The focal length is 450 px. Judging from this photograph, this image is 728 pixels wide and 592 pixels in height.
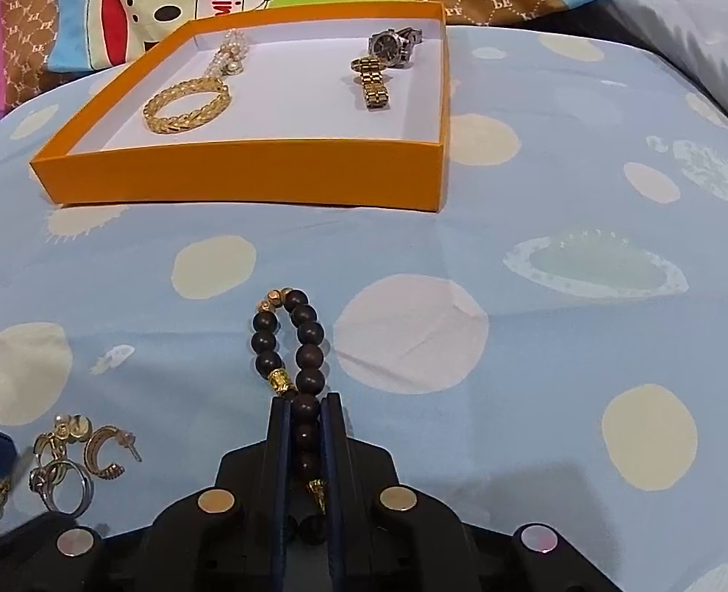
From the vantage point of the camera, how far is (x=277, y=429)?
0.10 metres

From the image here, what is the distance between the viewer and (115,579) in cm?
5.8

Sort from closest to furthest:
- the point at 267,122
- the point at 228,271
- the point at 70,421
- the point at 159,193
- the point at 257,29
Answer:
the point at 70,421
the point at 228,271
the point at 159,193
the point at 267,122
the point at 257,29

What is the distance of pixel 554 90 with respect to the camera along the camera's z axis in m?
0.24

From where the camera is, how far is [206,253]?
0.17m

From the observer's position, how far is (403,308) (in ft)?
0.49

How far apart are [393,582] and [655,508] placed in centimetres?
8.6

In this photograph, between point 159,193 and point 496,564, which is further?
point 159,193

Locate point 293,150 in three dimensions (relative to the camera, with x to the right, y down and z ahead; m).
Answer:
(-0.025, -0.055, 0.164)

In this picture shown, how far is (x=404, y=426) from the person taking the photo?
0.12 meters

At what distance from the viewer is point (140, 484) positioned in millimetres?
117

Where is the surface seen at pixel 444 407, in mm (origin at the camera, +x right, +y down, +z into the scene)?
(24, 32, 128)

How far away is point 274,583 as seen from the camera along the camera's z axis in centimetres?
6.3

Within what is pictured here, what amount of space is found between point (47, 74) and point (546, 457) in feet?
1.93

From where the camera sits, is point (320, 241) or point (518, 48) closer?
point (320, 241)

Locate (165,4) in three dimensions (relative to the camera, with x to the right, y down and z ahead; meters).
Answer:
(-0.190, -0.300, 0.362)

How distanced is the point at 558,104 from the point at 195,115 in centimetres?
21.0

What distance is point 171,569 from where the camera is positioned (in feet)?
0.19

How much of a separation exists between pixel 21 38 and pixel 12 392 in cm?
52.3

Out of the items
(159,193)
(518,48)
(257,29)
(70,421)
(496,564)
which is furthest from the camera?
(257,29)

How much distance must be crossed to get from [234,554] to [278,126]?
215 millimetres

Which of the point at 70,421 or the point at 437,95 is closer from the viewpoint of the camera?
the point at 70,421

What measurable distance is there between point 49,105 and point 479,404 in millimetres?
432
